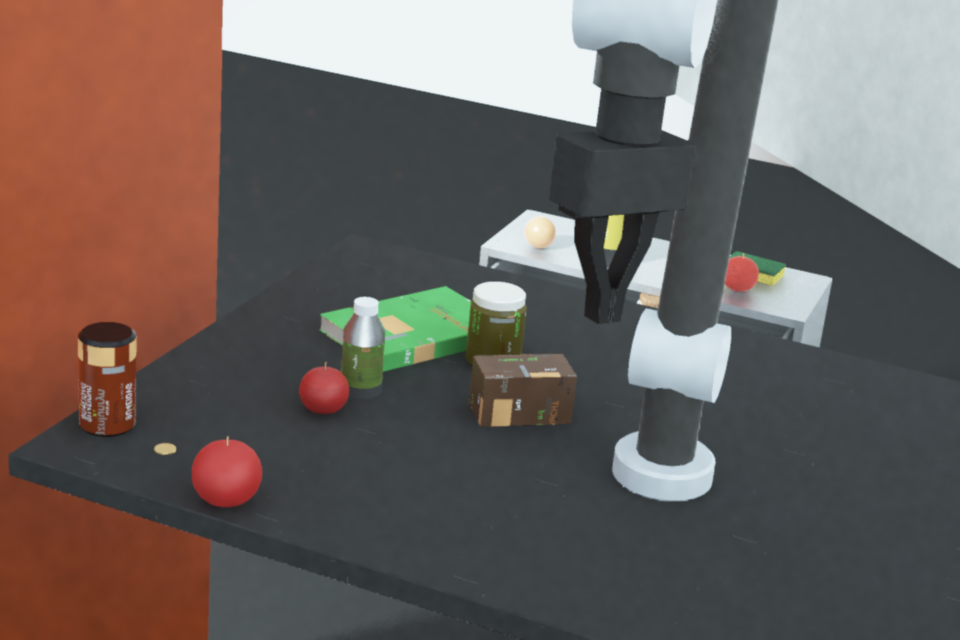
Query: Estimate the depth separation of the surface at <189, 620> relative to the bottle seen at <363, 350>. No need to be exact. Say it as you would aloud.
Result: Ninety centimetres.
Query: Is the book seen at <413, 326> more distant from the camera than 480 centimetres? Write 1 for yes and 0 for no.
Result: 0
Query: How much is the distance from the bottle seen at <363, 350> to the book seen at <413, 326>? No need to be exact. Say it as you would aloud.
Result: Twenty centimetres.
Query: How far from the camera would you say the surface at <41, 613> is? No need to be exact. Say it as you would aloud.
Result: Two hundred forty-nine centimetres.
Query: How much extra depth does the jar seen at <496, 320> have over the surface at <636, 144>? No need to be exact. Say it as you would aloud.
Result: Eighty centimetres.
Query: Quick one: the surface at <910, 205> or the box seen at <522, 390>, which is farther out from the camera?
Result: The surface at <910, 205>.
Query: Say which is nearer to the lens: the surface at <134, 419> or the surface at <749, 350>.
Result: The surface at <134, 419>.
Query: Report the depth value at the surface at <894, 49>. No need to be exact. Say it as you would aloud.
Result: Five hundred sixty-two centimetres.
